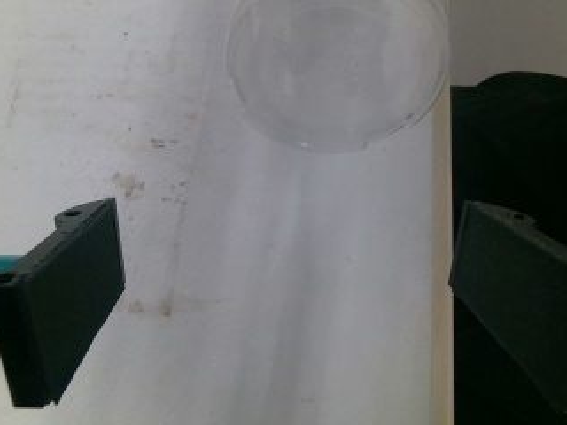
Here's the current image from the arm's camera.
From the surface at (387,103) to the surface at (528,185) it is 201 millimetres.
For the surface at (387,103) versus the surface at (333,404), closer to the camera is the surface at (333,404).
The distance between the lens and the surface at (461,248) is 104 millimetres.
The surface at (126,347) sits 199 millimetres from the camera.
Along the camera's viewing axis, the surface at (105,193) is 219 millimetres out.
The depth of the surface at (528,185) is 360 millimetres.
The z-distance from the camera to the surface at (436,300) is 213 millimetres.
